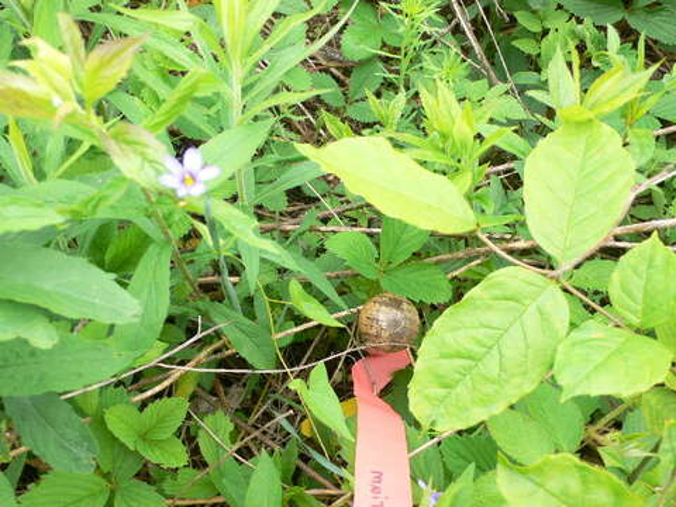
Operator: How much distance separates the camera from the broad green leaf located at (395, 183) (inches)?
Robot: 14.7
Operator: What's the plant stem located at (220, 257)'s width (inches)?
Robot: 0.1
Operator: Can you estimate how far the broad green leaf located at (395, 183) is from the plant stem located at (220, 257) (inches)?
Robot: 4.4
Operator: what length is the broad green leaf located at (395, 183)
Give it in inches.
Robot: 2.6
